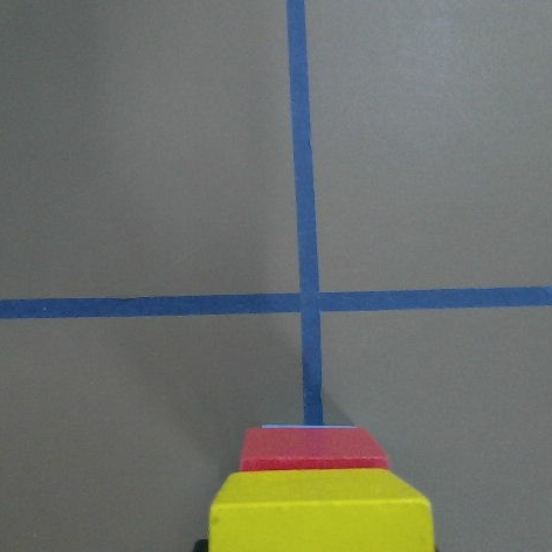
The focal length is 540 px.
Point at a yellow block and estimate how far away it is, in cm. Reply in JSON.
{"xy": [354, 510], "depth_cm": 14.9}
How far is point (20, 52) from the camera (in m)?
0.292
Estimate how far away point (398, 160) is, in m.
0.285
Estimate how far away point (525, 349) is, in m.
0.278
